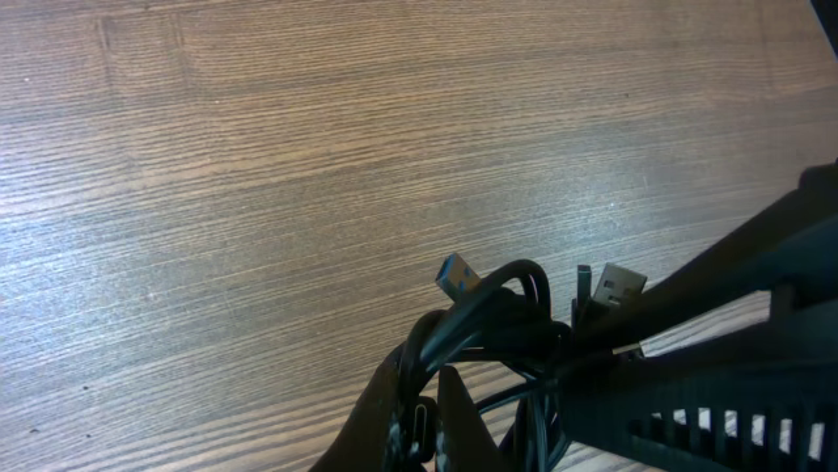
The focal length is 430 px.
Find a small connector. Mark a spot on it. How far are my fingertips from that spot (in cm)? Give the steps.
Where the fingertips would meet: pixel (415, 387), depth ≈ 9.5 cm
Small connector: pixel (458, 279), depth ≈ 12.0 cm
Forward = object depth - fingertip depth = 12.0 - 9.5 = 2.5 cm
Right of the fingertips ≈ 1.2 cm
Down from the fingertips ≈ -2.2 cm
Distance = √(forward² + right² + down²) = √(2.5² + 1.2² + (-2.2)²) = 3.5 cm
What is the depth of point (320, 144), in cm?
24.8
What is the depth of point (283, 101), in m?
0.244
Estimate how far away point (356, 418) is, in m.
0.068
